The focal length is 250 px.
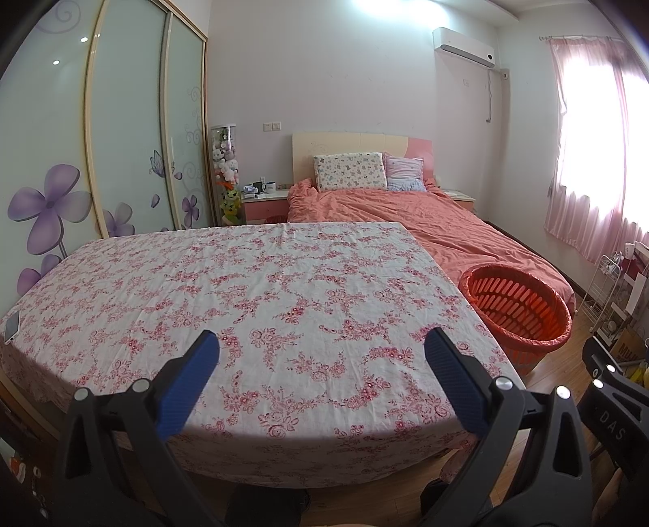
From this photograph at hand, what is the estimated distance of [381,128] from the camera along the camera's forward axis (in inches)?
89.30

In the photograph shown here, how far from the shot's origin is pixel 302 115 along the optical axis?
2140 mm

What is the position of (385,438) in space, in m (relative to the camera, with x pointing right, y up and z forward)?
(0.063, -0.176, 0.202)

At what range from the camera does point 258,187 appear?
2296 millimetres

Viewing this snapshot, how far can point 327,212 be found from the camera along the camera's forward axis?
1659mm

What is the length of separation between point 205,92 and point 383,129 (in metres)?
1.89

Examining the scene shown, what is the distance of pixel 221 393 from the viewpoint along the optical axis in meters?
0.23

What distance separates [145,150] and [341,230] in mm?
1436

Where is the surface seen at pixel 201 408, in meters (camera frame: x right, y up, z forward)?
(-0.131, -0.155, 0.213)

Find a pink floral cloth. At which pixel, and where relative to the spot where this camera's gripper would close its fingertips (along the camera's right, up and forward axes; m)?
(252,307), offset (-0.110, -0.031, 0.242)

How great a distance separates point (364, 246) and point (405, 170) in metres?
2.08

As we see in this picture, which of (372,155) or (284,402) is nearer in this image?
(284,402)

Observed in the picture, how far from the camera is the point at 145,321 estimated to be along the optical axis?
32.4 cm

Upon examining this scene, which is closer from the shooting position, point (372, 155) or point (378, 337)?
point (378, 337)

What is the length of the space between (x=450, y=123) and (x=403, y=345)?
2.95 m

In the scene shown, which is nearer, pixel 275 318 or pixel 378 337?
pixel 378 337

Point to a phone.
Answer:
(12, 326)

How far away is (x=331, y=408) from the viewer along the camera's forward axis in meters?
0.23

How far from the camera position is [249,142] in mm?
2204
